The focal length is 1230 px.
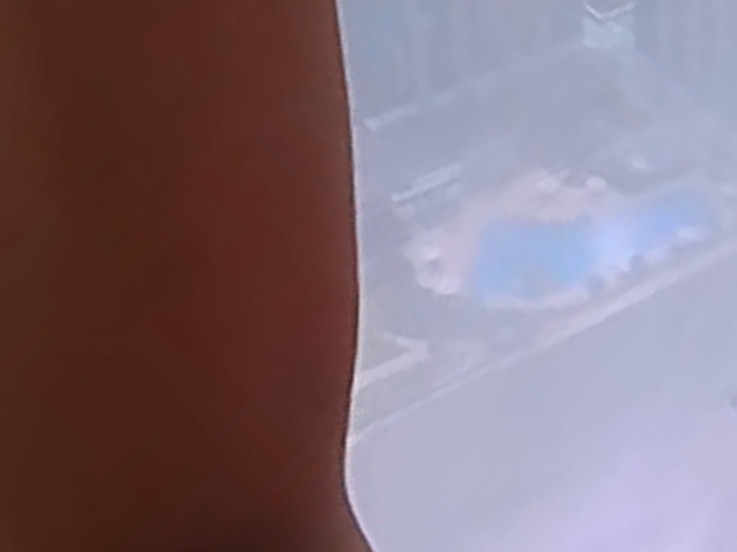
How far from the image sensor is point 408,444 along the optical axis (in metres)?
1.43

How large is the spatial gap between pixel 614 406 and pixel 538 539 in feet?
0.58

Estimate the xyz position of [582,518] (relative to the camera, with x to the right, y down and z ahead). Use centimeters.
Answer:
(24.9, 28.4, 144.0)

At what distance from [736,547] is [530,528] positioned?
0.25 m

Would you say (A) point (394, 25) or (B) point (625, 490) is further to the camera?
(B) point (625, 490)

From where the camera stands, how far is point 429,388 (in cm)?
142.2

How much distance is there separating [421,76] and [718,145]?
1.043 feet

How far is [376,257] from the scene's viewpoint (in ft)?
4.55

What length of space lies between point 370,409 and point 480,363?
0.13 m

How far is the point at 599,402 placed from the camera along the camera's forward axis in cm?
142.6

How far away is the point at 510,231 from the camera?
135.1cm

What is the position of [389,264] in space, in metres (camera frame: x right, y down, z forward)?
(0.026, -0.013, 1.397)

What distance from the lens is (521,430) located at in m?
1.44

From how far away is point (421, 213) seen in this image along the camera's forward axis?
1336 millimetres

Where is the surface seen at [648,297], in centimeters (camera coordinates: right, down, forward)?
(31.9, 2.7, 138.9)

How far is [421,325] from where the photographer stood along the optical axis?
1379 mm

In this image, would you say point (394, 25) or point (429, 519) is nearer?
point (394, 25)

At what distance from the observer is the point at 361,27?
4.192ft

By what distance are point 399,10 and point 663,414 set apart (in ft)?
1.84

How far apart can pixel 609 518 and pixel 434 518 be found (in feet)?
0.66
